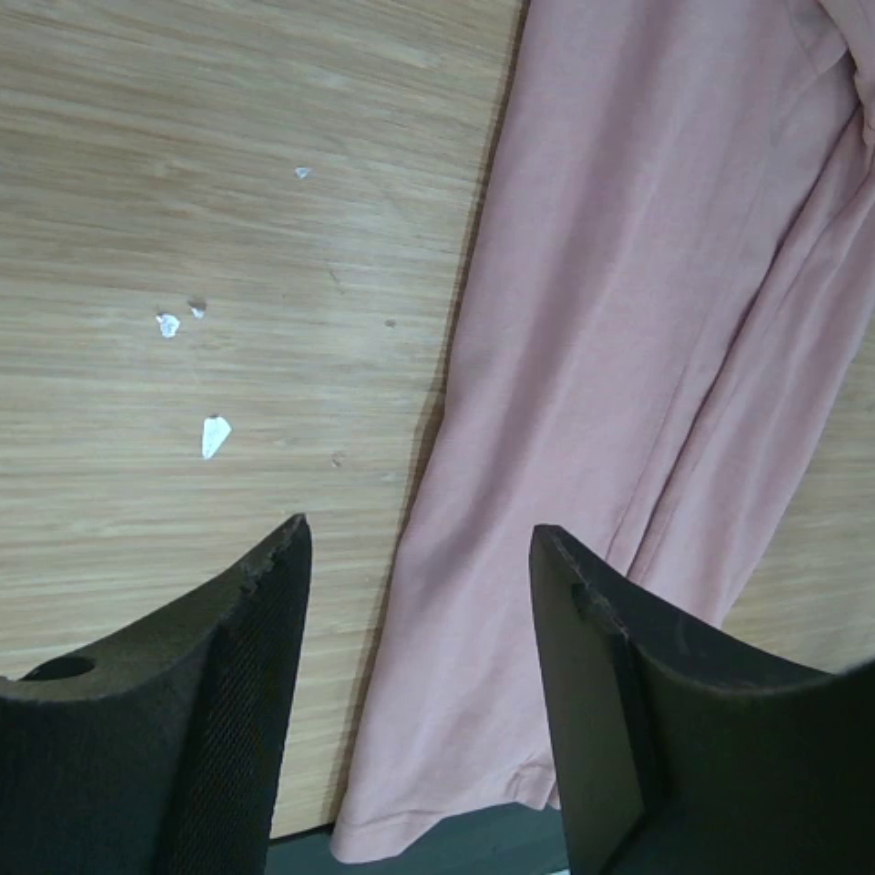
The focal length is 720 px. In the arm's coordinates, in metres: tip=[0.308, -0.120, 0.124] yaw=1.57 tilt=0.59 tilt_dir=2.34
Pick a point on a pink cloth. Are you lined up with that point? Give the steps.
Pink cloth: at (717, 168)
Going straight down, the gripper lands at: (280, 357)
Gap right in the image ≈ 0.174 m
Gap up in the image ≈ 0.053 m
Image right, in the arm's axes = (cos(yaw), sin(yaw)) = (cos(1.57), sin(1.57)) = (0.001, 1.000)
Image up, in the arm's axes = (-sin(yaw), cos(yaw)) = (-1.000, 0.001)
Move = gap right × image right + gap up × image up = 0.174 × (0.001, 1.000) + 0.053 × (-1.000, 0.001) = (-0.053, 0.174) m
Goal = tip + move = (0.308, -0.120) + (-0.053, 0.174) = (0.255, 0.054) m
Distance to move = √((-0.053)² + 0.174²) = 0.182 m
Lined up (within 0.02 m)? 0.182 ≥ 0.02, so no
